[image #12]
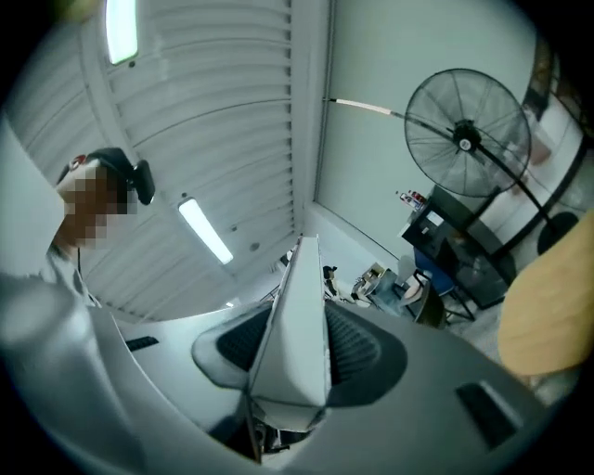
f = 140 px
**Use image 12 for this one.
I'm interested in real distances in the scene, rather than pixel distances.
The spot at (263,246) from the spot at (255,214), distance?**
0.87 meters

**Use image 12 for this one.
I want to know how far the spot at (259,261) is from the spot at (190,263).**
1.41 meters

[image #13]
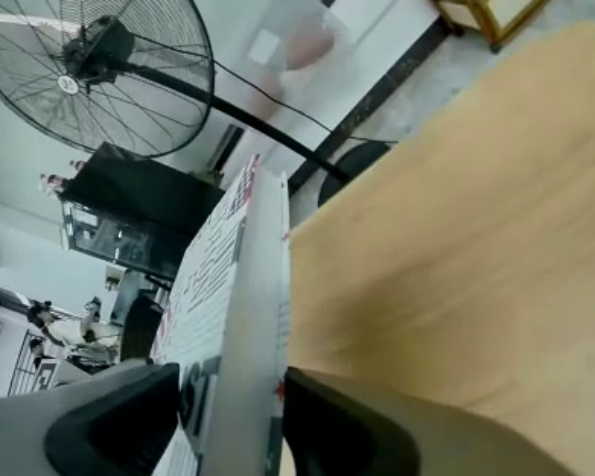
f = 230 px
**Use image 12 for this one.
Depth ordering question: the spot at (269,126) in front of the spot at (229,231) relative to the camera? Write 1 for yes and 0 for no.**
1

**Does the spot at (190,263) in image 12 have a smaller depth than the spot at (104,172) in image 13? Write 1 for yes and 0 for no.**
0

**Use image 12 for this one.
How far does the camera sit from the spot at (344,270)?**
2.78 meters

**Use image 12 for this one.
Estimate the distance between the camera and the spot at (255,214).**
2.36 meters

